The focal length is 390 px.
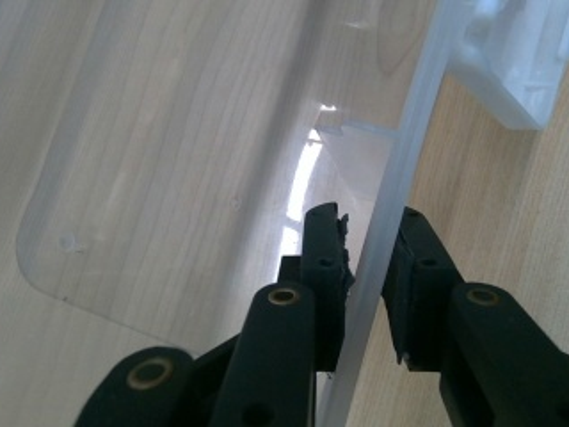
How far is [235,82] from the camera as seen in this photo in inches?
7.79

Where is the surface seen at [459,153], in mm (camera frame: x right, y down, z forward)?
(79, -27, 168)

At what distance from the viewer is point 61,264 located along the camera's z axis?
0.208m

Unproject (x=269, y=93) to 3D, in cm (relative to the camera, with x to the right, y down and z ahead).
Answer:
(-0.7, -6.0, 19.3)

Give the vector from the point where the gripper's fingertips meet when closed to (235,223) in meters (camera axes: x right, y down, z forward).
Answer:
(-0.044, -0.003, 0.077)

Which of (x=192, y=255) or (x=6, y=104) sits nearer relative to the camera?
(x=192, y=255)

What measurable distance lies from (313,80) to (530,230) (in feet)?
0.398

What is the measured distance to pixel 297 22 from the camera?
0.194m

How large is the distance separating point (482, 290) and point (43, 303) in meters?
0.212

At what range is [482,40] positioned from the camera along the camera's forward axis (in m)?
0.075

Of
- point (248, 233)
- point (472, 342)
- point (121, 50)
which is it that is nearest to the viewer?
point (472, 342)

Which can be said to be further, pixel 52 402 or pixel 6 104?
pixel 6 104

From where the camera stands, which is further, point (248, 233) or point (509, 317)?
point (248, 233)

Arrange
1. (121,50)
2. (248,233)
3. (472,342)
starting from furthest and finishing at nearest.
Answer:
(121,50)
(248,233)
(472,342)

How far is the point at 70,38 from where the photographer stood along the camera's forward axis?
0.733 feet

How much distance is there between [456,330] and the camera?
0.067m

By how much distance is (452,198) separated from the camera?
16.7cm

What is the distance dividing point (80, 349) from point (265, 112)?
148mm

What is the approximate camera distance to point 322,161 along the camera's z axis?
183 millimetres

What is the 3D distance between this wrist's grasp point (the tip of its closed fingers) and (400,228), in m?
0.024

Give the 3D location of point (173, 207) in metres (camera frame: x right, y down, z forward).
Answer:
(-0.054, -0.003, 0.197)

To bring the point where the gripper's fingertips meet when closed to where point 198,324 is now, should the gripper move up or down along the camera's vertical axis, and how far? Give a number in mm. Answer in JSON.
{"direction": "down", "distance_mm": 45}

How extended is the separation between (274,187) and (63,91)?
131 millimetres

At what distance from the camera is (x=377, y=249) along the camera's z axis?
82mm

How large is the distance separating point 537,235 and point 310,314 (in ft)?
0.450

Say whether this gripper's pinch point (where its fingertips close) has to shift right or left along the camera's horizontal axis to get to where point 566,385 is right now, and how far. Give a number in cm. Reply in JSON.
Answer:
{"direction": "right", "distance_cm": 1.7}

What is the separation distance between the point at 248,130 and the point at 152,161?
0.171 ft
